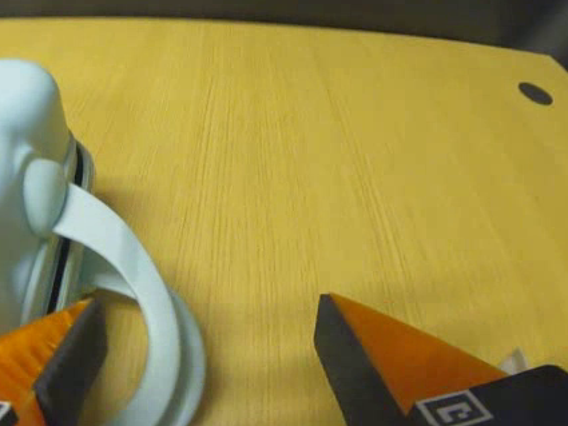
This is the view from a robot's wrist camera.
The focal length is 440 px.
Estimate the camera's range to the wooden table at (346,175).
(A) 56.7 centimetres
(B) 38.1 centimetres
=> B
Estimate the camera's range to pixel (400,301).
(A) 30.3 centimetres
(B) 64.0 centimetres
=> A
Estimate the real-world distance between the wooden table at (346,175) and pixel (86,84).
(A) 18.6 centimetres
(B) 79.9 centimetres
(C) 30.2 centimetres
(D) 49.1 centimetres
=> C
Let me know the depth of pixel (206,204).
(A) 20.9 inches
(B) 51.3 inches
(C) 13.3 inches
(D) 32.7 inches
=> C
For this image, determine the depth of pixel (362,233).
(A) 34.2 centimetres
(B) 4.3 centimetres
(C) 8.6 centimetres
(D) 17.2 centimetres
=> A
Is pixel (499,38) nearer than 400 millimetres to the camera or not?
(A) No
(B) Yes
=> A
